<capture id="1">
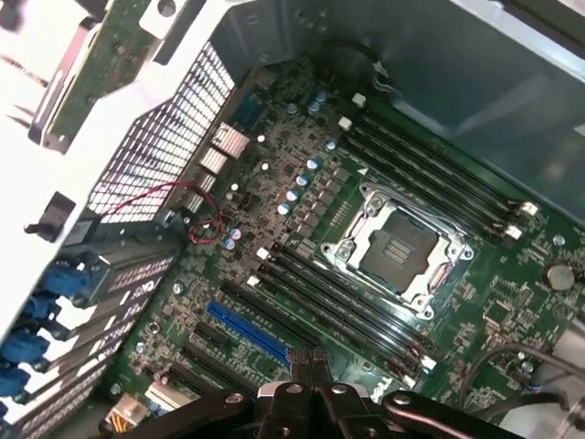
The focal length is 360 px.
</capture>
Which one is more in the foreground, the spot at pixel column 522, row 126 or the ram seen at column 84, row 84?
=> the spot at pixel column 522, row 126
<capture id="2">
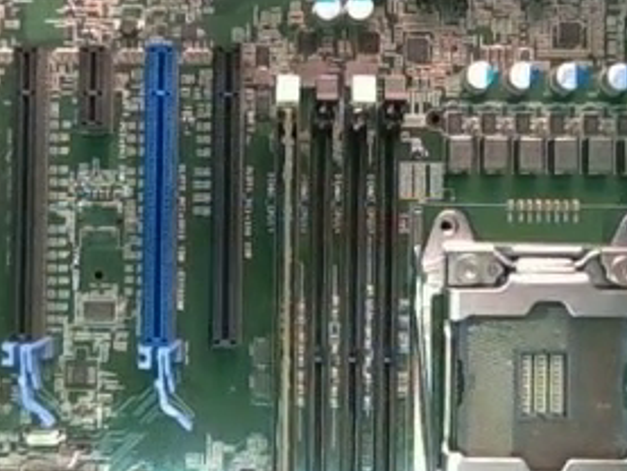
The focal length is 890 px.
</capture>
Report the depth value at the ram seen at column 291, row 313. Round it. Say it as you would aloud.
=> twenty-eight centimetres
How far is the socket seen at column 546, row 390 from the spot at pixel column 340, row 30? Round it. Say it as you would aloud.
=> thirteen centimetres
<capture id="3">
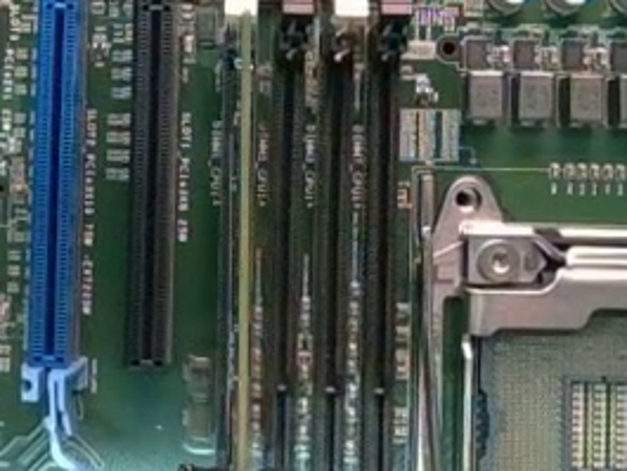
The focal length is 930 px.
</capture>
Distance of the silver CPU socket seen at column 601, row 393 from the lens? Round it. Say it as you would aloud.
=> twenty-one centimetres
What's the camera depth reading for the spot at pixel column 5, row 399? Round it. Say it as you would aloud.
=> twenty centimetres
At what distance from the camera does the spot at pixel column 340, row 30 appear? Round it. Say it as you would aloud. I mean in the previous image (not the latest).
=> twenty-eight centimetres
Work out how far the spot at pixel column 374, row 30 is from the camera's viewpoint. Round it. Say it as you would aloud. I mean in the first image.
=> twenty centimetres
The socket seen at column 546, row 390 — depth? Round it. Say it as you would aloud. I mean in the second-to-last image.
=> twenty-eight centimetres
